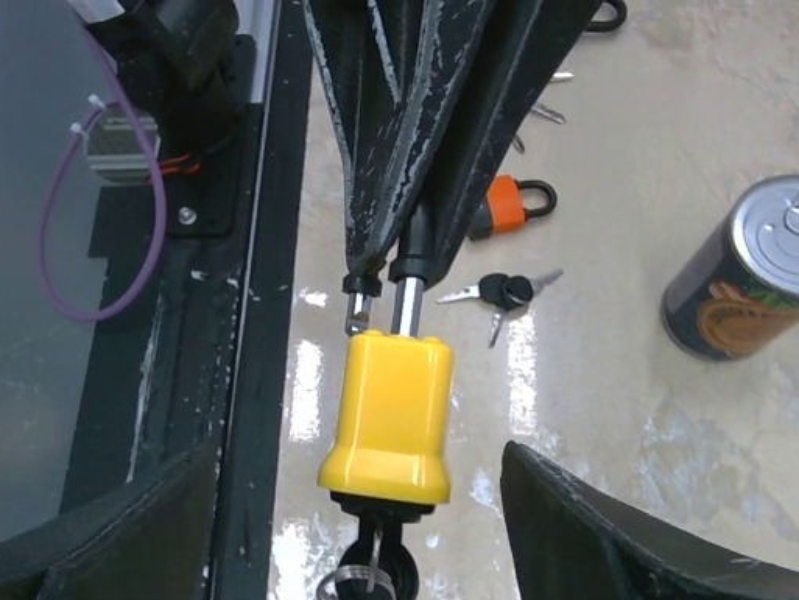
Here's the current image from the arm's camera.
Question: Where is the can left-right relative to the gripper fingers, and how far in centimetres?
Answer: About 22.0 cm right.

Question: If we only count the gripper's forward direction, how far is the can from the fingertips in centimetres?
Answer: Roughly 17.4 cm ahead of the tips.

